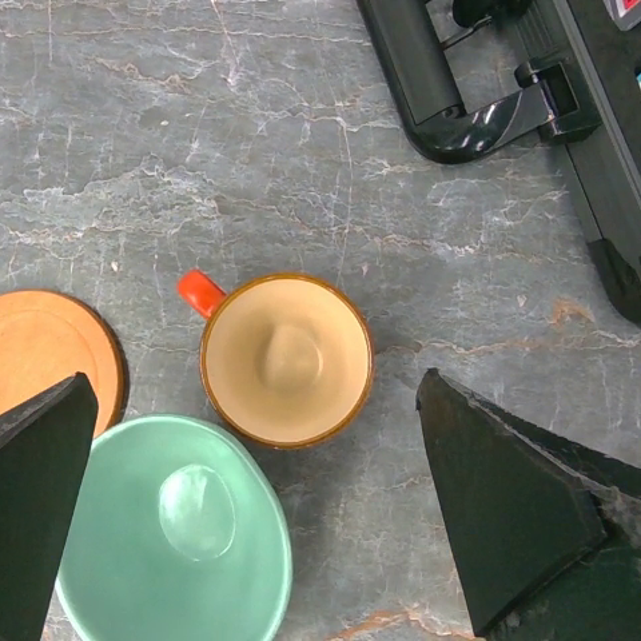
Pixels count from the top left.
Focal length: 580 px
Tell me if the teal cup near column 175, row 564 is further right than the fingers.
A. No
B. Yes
A. No
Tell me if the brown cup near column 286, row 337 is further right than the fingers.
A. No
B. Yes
B. Yes
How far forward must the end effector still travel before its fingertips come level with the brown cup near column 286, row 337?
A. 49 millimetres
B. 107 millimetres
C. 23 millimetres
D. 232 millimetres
A. 49 millimetres
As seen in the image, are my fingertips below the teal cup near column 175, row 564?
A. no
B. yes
A. no
